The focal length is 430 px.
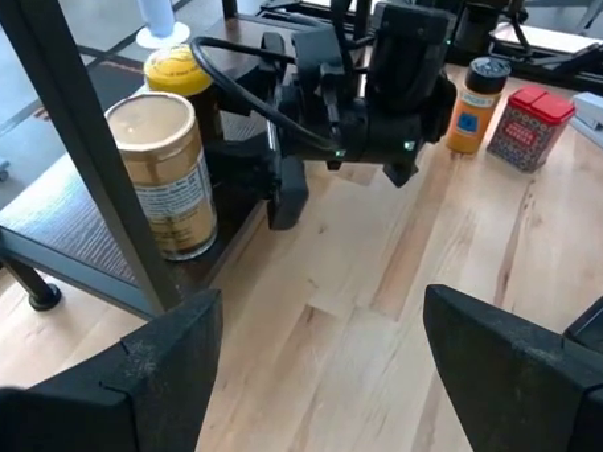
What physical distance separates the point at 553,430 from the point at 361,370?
33.7 centimetres

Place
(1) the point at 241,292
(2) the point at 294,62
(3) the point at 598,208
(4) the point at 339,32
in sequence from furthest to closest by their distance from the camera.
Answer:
(3) the point at 598,208, (1) the point at 241,292, (2) the point at 294,62, (4) the point at 339,32

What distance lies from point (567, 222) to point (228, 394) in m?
0.419

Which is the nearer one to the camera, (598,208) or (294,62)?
(294,62)

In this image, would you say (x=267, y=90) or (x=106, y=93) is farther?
(x=106, y=93)

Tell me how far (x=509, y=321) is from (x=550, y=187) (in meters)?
0.531

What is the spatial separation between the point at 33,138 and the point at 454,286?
198.3cm

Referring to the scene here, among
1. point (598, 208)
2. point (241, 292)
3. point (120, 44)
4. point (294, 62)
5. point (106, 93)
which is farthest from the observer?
point (120, 44)

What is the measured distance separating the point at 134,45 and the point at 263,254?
2352mm

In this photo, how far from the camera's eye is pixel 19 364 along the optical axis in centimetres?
38.2

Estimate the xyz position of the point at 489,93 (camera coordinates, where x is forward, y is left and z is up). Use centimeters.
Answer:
(51.5, -22.1, 15.6)

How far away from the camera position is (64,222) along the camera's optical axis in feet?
1.113

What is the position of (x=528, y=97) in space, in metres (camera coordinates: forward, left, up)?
(0.518, -0.267, 0.152)

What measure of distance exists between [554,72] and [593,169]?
204 mm

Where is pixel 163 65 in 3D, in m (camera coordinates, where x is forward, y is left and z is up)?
(0.300, 0.098, 0.114)

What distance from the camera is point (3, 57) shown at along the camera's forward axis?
2294mm

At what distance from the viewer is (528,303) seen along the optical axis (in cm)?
43.3

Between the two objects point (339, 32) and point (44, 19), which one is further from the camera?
point (339, 32)

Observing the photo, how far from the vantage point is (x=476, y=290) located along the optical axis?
442mm

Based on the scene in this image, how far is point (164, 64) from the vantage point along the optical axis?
30.1cm

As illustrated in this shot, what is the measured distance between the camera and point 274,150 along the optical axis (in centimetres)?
30.9

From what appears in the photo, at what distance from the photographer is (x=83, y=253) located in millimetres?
319

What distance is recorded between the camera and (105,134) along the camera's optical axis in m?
0.173
